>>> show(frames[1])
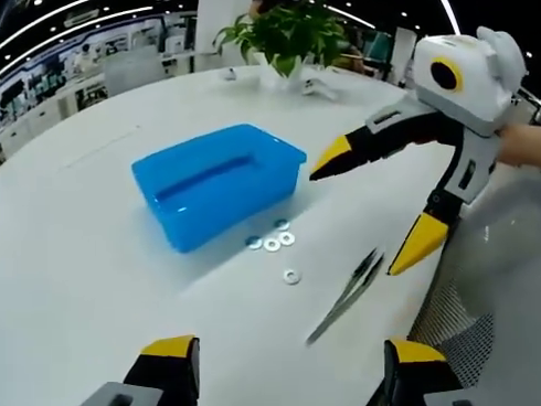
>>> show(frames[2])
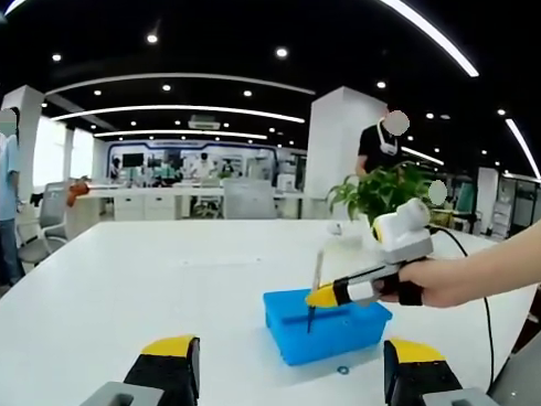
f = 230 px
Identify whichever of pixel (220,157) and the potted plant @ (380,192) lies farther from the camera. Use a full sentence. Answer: Of pixel (220,157) and the potted plant @ (380,192), the camera is farther from pixel (220,157).
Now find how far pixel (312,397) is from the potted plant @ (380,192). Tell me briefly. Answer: Straight-line distance, the potted plant @ (380,192) to pixel (312,397): 63.9 centimetres.
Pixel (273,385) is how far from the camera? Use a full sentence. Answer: The scene depth at pixel (273,385) is 20.7 centimetres.
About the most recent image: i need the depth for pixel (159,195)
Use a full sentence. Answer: Pixel (159,195) lies at roughly 249.1 centimetres from the camera.
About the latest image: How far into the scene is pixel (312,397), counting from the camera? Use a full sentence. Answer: Pixel (312,397) has a depth from the camera of 18.7 centimetres.
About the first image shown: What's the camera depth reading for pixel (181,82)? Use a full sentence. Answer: The photo places pixel (181,82) at a depth of 82.4 centimetres.
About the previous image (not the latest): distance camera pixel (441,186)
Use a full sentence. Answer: The estimated depth of pixel (441,186) from the camera is 12.8 centimetres.
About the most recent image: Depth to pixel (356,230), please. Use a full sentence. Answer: The camera is separated from pixel (356,230) by 112.8 centimetres.
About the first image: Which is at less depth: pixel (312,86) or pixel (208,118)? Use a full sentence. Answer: The nearer to the camera, of pixel (312,86) and pixel (208,118), is pixel (208,118).
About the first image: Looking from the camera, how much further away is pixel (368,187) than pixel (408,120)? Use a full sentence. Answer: Along the depth axis, pixel (368,187) lies beyond pixel (408,120) by 15.0 centimetres.
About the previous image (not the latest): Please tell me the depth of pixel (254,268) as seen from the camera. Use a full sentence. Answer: Relative to the camera, pixel (254,268) sits at a depth of 20.1 centimetres.
